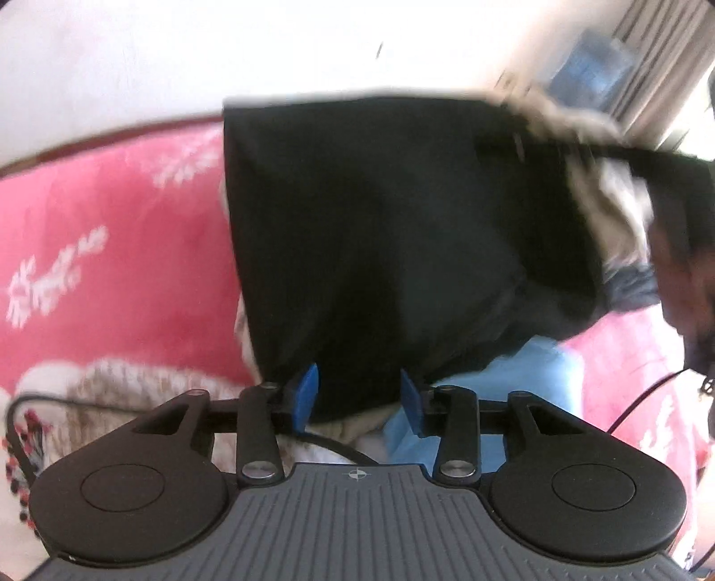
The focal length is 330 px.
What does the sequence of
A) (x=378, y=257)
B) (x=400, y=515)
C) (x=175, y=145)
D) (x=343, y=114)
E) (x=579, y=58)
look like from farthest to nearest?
(x=579, y=58) → (x=175, y=145) → (x=343, y=114) → (x=378, y=257) → (x=400, y=515)

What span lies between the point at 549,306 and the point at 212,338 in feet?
0.791

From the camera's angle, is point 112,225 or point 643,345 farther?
point 643,345

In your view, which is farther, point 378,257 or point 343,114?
point 343,114

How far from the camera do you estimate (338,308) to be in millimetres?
173

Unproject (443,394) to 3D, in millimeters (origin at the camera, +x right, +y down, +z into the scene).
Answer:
(25, 31, 97)

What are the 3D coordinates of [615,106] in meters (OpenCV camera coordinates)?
(0.982, -0.722, 0.848)

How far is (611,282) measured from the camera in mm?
294

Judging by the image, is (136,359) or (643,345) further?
(643,345)

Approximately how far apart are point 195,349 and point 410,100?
264mm

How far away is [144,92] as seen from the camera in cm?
70.8

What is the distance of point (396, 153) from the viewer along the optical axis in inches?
8.55

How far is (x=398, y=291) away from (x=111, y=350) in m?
0.214

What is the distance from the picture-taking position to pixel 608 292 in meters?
0.305

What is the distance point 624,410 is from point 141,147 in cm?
63.0

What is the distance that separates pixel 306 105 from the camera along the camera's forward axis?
22.4 centimetres

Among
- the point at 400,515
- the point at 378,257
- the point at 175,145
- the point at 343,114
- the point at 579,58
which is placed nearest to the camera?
the point at 400,515

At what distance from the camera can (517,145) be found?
258 millimetres

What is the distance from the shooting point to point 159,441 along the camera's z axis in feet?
0.208

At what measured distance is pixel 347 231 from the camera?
18.7cm

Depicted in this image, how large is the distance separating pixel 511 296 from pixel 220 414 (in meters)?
0.181

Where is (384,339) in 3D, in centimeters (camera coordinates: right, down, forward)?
(1.2, 2.4, 17.2)

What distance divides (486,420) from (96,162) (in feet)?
1.409
